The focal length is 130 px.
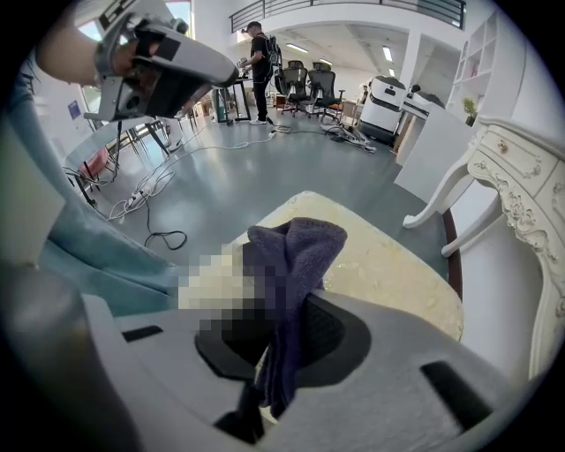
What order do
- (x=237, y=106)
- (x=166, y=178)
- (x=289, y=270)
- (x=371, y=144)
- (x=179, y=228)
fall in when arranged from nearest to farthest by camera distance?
(x=289, y=270) → (x=179, y=228) → (x=166, y=178) → (x=371, y=144) → (x=237, y=106)

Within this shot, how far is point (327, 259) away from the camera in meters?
0.095

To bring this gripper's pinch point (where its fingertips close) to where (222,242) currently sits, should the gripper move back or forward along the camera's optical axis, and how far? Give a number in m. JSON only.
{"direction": "forward", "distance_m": 0.504}

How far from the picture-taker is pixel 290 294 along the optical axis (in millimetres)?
86

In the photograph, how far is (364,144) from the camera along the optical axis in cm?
141.3

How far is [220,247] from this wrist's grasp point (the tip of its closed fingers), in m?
0.577

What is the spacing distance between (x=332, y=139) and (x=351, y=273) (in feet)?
6.186

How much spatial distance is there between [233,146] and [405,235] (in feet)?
5.761

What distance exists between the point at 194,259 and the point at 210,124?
289.9 cm

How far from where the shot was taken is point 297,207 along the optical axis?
178mm

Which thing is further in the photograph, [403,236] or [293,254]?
[403,236]

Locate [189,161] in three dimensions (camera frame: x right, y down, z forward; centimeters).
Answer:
(-98.2, -60.0, 112.4)

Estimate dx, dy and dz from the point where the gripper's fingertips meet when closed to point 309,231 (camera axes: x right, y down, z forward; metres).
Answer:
(0.027, -0.044, -0.003)

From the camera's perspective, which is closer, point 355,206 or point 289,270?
point 289,270

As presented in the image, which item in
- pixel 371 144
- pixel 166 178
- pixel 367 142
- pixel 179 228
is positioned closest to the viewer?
pixel 179 228

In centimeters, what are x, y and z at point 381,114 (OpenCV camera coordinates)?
(153.0, -167.4, 146.3)

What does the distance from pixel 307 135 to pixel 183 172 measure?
1.535 metres

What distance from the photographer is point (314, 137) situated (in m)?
1.556

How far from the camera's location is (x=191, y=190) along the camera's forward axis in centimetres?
84.6

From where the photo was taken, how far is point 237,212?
2.389ft

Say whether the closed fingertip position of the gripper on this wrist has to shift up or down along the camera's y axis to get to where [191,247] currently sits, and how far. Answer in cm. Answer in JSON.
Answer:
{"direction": "down", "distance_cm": 8.5}

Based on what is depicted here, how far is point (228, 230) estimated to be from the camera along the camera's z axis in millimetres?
652

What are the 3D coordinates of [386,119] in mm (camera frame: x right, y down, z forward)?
(1616, -1607, 1486)

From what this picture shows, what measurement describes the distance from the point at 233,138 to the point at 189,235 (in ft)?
4.733

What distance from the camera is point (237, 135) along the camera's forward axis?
5.107 feet

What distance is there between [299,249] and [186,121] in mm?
4818
